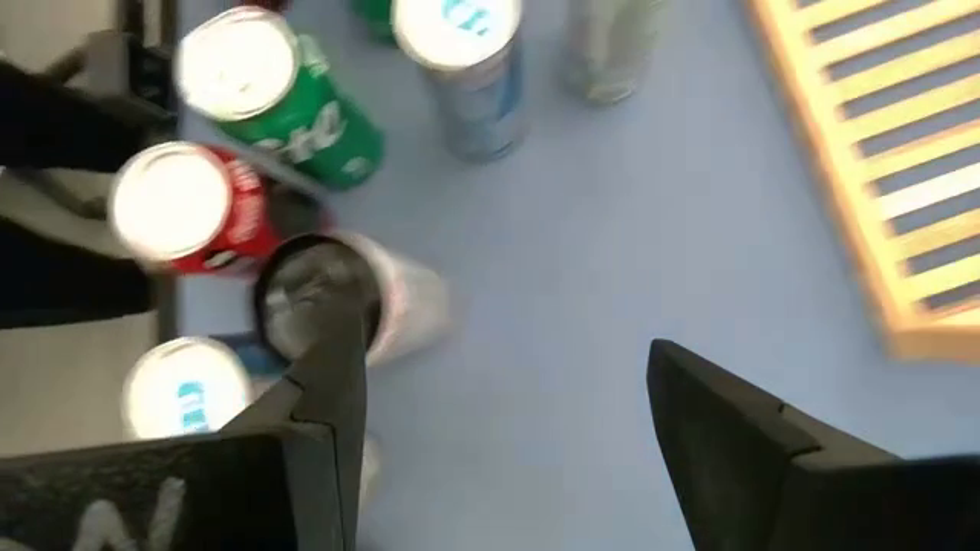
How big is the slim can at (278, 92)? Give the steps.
True size ≈ 12.5 cm
Edges: (193, 31), (378, 163)
Apparent size = sqrt((378 - 193)^2 + (163 - 31)^2) = 227 px
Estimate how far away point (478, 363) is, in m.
0.33
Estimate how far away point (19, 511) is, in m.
0.04
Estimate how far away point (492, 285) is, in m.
0.33
